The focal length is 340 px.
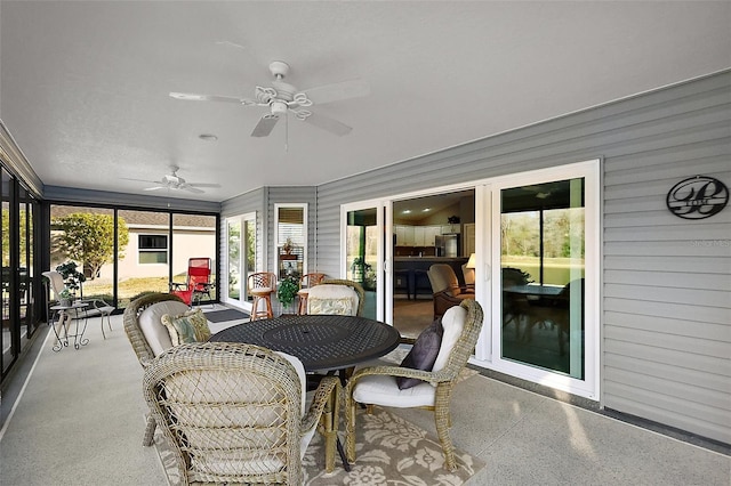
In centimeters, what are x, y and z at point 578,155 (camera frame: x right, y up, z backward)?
(194, 79, -306)

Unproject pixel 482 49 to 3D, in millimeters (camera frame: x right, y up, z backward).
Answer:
(737, 1219, -2121)

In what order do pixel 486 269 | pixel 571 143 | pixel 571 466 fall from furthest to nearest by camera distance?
pixel 486 269
pixel 571 143
pixel 571 466

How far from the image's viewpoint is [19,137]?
371 cm

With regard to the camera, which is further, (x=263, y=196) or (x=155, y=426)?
(x=263, y=196)

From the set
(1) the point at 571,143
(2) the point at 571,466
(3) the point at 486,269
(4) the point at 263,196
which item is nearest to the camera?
(2) the point at 571,466

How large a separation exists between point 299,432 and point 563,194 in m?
3.10

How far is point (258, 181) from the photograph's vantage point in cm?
627

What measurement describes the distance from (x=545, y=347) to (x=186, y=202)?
7869mm

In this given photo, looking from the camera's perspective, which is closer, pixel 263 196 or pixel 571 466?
pixel 571 466

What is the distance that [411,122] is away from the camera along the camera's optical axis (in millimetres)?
3371

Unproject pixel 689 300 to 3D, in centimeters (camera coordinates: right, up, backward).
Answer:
(239, -43, -248)

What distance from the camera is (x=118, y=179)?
5898mm

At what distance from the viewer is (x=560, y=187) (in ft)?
10.6

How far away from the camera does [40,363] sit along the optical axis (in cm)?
402

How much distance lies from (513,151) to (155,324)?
3.57 metres

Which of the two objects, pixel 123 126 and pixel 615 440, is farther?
pixel 123 126

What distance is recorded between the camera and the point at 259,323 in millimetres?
2918

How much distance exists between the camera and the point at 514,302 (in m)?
3.61

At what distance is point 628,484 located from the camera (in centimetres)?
195

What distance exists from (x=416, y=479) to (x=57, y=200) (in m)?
7.99

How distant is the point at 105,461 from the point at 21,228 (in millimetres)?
4120

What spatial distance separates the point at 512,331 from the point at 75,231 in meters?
8.10
